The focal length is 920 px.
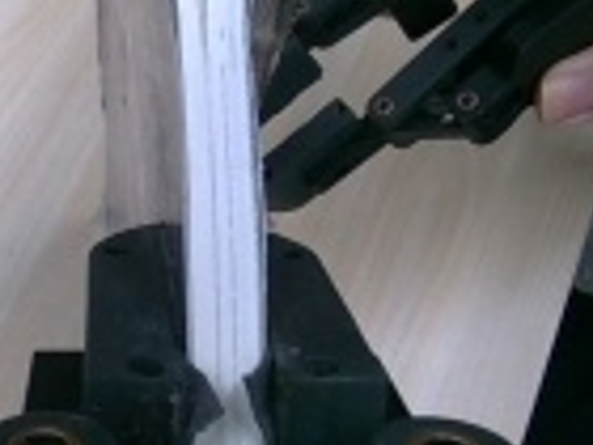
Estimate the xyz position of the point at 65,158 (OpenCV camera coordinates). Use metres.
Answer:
(-0.093, -0.026, 0.360)

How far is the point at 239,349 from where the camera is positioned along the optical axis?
85 millimetres

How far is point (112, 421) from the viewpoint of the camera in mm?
78

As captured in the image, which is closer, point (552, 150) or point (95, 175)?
point (95, 175)

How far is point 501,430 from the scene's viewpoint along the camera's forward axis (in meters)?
0.352

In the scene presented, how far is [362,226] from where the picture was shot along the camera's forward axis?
1.222 feet

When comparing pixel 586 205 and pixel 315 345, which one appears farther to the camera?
pixel 586 205

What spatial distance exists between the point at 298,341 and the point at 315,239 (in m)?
0.280

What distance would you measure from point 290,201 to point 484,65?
0.069m

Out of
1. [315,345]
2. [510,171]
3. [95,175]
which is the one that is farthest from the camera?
[510,171]

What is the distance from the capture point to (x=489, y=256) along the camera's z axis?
37.8cm

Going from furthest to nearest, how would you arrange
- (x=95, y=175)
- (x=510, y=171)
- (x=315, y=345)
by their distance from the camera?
(x=510, y=171) > (x=95, y=175) > (x=315, y=345)

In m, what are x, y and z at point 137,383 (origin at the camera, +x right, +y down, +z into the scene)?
(-0.014, 0.014, 0.079)

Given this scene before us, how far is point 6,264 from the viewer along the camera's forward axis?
0.339 metres

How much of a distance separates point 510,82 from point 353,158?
49 millimetres

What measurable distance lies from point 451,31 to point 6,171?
0.182 metres

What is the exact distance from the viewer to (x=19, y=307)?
333 mm

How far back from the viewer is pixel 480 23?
0.263m

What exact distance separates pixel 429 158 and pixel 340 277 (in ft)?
0.213

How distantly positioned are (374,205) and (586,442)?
0.141 m

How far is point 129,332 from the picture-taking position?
0.087 meters

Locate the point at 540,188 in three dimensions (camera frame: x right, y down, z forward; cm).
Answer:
(9.5, -1.3, 39.5)
